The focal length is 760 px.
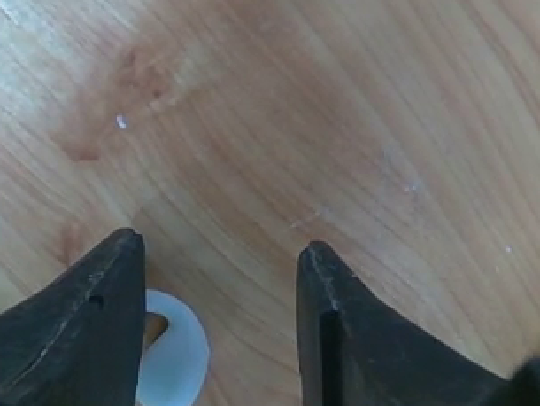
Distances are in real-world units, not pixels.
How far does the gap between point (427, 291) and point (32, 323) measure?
9.1 centimetres

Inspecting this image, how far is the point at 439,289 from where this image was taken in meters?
0.163

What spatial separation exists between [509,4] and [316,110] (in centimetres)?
4.3

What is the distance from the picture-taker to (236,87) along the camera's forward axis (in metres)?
0.146

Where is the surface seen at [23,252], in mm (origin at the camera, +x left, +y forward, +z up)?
(49, 150, -10)

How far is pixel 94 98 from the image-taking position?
0.144 m

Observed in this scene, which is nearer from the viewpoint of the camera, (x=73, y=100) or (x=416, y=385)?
(x=416, y=385)

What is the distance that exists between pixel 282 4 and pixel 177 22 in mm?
20

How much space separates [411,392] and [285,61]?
86mm

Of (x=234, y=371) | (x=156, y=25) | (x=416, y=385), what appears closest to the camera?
(x=416, y=385)

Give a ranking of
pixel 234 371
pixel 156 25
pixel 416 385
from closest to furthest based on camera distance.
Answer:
1. pixel 416 385
2. pixel 156 25
3. pixel 234 371

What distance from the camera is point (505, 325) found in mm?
167

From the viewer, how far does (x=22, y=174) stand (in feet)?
0.479

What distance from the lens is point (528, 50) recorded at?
151 mm

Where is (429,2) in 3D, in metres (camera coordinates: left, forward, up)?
(-0.031, 0.146, 0.039)

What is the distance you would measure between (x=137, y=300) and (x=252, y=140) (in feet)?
0.123

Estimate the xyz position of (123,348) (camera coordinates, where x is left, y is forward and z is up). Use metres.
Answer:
(0.024, 0.124, -0.023)

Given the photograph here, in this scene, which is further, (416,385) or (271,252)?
(271,252)

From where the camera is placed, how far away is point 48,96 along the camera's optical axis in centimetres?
14.2

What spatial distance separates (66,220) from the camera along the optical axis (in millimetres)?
149

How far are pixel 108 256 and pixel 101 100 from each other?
32 millimetres

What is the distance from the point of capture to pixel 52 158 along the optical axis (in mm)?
146
